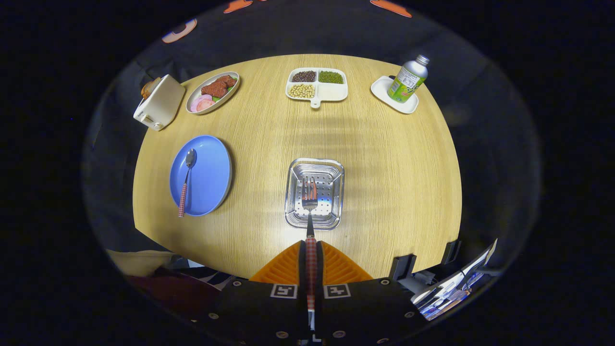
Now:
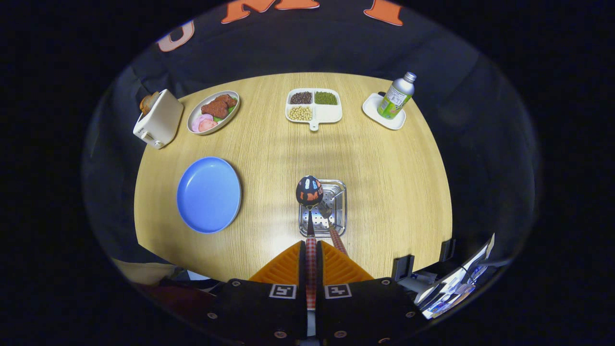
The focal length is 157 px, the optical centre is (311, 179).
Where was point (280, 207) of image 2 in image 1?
[272, 190]
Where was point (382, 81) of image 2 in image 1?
[393, 65]
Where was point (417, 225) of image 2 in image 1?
[423, 220]
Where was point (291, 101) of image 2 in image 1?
[293, 79]
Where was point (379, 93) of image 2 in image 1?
[390, 76]
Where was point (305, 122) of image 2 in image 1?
[306, 99]
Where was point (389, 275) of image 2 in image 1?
[387, 274]
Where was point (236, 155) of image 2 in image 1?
[230, 134]
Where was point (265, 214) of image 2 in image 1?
[256, 196]
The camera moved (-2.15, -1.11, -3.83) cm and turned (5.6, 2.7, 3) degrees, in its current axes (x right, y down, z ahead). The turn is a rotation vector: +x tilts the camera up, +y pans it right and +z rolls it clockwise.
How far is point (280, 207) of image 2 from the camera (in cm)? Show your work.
Match in image 1: (272, 190)
Lens distortion: small
With the camera's turn undone = (272, 190) rotated by (-5.6, -2.7, -3) degrees = (265, 208)
Shift in x = 265 − 280 = -15 px
Pixels from centre = 265 − 311 = -46 px
Depth = (focal length × move right − pixels from centre × move ahead) / shift = (157 × (-2.15) − (-46) × (-3.83)) / (-15) = (-337.55 − 176.18) / (-15) = -513.73 / (-15) = 34.2 cm
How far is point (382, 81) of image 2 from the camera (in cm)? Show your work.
Match in image 1: (393, 65)
Lens distortion: too large to triangulate
Estimated depth ≈ 47.4 cm
